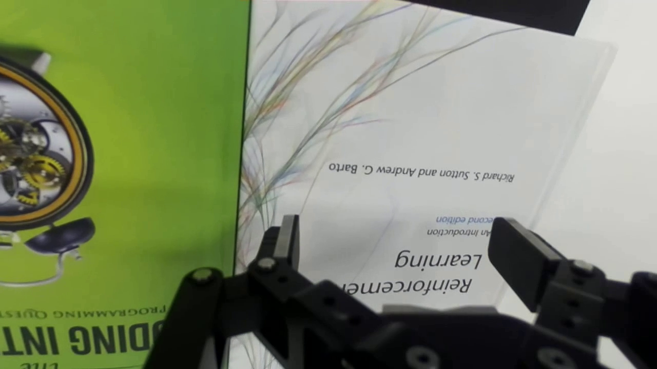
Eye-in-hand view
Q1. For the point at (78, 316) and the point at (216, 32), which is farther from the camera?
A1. the point at (78, 316)

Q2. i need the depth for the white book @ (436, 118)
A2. 17.1 centimetres

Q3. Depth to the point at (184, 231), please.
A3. 15.7 centimetres

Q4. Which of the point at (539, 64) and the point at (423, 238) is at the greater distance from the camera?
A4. the point at (423, 238)

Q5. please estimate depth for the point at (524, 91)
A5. 17.6 centimetres

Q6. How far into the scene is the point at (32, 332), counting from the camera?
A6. 15.8 centimetres

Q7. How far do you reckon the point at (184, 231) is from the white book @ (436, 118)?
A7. 13.0 centimetres

